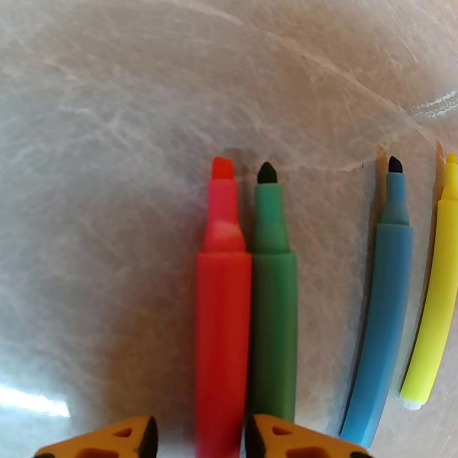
To get the uncapped red pen at x=221, y=332 to the position of the yellow pen at x=437, y=294, move it in camera terms 0.101 meters to the right, 0.003 meters up and 0.028 meters forward.
In image coordinates, the gripper lies on the following side of the green pen at x=274, y=309: left.
If the robot picked up the blue pen at x=385, y=323, it would carry it to the uncapped red pen at x=221, y=332 by moving it to the left in the frame.
